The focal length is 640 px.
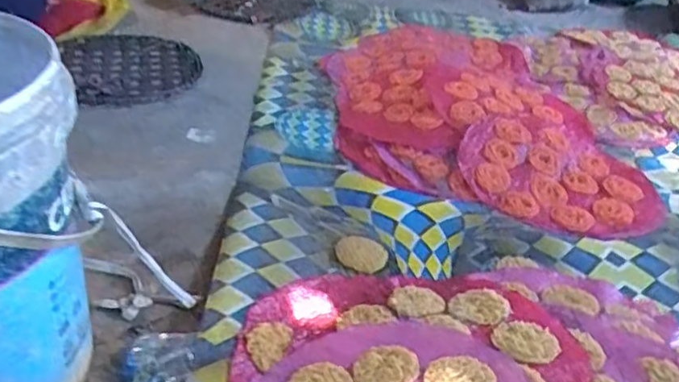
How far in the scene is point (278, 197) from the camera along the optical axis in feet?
3.46

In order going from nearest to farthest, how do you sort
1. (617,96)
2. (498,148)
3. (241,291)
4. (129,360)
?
(129,360) → (241,291) → (498,148) → (617,96)

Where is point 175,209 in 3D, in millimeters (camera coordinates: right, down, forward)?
(-266, 31, 1053)

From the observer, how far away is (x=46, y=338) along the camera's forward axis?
2.055 feet

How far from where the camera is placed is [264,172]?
3.593 ft

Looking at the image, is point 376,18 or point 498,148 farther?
point 376,18

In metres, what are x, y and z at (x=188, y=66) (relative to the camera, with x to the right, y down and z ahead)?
(-0.333, -0.273, 1.425)

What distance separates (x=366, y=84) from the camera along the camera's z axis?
136.7cm

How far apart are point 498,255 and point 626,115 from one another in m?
0.63

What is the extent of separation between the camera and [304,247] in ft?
3.12

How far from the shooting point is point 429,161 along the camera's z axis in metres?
1.16

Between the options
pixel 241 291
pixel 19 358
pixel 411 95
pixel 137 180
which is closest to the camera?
pixel 19 358

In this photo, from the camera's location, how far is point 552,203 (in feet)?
3.60

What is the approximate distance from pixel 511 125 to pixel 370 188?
0.33m

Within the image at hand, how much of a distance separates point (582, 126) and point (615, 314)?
0.57 meters

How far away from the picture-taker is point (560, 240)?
3.319ft

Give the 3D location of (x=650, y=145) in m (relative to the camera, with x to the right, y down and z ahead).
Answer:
(0.636, -0.093, 1.309)

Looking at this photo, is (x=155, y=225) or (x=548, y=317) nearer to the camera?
(x=548, y=317)

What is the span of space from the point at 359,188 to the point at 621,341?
46.8cm

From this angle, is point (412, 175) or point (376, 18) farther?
point (376, 18)

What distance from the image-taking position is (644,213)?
43.10 inches

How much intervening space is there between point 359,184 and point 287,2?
0.92 meters

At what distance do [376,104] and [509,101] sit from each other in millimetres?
275
